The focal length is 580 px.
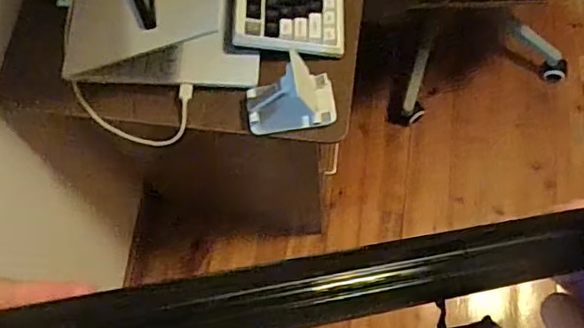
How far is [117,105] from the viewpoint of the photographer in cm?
76.2

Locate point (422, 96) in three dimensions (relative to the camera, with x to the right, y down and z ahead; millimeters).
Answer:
(322, -167, 1433)

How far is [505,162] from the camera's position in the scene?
1442mm

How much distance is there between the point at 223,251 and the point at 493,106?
0.75m

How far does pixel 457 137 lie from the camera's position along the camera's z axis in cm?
144.9

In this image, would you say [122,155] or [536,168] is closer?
[122,155]

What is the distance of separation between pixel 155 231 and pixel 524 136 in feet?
3.01

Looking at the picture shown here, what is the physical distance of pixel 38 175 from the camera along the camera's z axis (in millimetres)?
949

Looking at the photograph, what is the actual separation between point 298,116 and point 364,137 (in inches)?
29.05

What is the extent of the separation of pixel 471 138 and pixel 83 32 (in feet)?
3.30

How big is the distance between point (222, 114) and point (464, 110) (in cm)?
84.6

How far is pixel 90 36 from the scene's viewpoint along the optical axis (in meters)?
0.75

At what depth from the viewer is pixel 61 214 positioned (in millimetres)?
998

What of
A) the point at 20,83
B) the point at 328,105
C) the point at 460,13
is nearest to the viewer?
the point at 328,105

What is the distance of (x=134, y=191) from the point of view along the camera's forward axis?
126.5cm

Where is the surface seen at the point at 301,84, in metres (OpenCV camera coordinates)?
(0.011, -0.093, 0.681)

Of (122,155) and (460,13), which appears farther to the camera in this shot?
(460,13)

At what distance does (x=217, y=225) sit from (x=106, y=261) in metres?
0.25

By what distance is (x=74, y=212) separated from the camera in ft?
3.39

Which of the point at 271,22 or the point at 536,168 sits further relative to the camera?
the point at 536,168

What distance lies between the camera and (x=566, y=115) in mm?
1447

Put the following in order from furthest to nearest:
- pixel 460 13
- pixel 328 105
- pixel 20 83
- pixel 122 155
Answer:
pixel 460 13 > pixel 122 155 > pixel 20 83 > pixel 328 105

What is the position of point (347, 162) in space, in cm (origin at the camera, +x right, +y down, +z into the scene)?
(13.7, -0.3, 143.5)
